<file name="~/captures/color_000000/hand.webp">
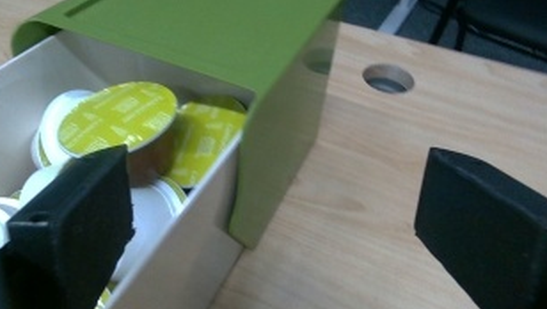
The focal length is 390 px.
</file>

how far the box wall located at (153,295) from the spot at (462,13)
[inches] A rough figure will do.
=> 38 inches
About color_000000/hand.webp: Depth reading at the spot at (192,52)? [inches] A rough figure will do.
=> 7 inches
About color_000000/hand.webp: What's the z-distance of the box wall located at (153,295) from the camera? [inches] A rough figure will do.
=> 5 inches
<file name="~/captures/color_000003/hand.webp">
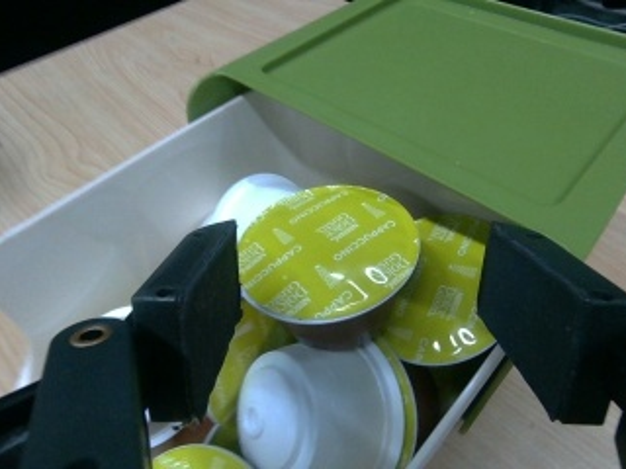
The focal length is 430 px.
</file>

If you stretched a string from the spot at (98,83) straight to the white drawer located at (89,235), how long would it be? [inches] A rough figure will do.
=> 13 inches
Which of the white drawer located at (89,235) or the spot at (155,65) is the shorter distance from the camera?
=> the white drawer located at (89,235)
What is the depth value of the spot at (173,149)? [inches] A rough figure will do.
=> 6 inches
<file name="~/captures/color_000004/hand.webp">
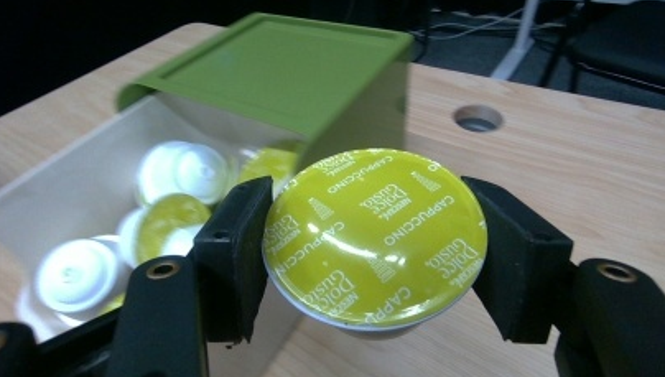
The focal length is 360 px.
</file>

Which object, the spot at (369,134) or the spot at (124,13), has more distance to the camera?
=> the spot at (124,13)
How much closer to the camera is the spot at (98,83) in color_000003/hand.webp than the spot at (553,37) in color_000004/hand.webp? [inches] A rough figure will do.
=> 51 inches
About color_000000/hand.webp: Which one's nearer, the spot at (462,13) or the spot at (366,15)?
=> the spot at (462,13)
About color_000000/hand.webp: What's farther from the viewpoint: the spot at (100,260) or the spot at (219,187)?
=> the spot at (219,187)
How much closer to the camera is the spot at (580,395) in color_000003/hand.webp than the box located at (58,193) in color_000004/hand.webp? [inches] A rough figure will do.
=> 5 inches
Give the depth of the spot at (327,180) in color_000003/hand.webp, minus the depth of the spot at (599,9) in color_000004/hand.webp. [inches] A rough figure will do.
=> -57 inches
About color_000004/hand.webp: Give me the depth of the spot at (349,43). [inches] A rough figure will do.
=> 9 inches
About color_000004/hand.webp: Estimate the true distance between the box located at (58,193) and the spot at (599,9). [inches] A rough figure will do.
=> 85 inches
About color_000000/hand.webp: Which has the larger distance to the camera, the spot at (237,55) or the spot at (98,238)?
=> the spot at (237,55)
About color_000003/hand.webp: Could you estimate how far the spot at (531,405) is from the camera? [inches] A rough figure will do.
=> 8 inches
